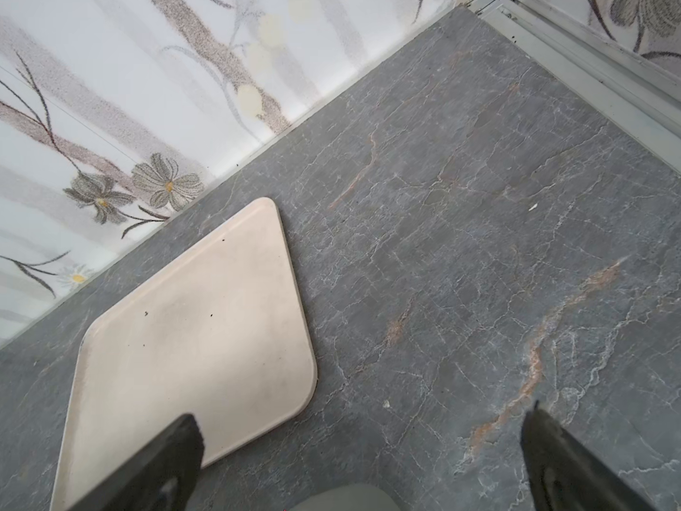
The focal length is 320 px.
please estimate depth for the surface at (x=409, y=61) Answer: Approximately 43.0 cm.
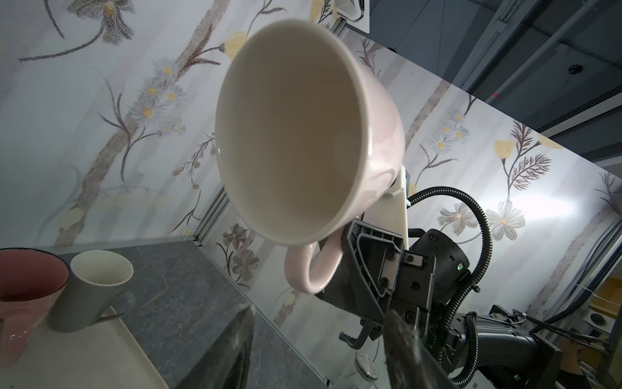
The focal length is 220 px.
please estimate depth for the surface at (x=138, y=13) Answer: Approximately 38.5 cm.
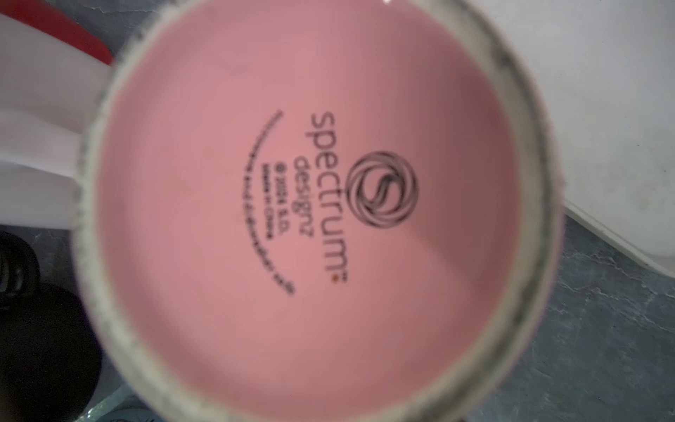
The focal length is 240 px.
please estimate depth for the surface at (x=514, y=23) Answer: Approximately 15.8 cm.
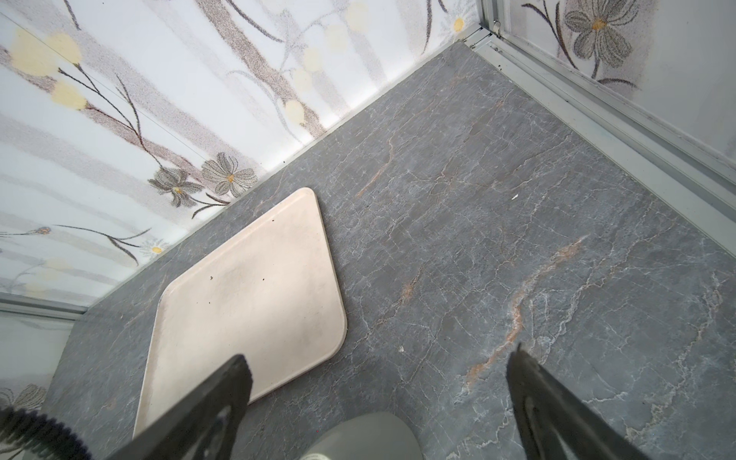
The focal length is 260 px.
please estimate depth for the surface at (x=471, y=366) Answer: Approximately 24.5 cm.
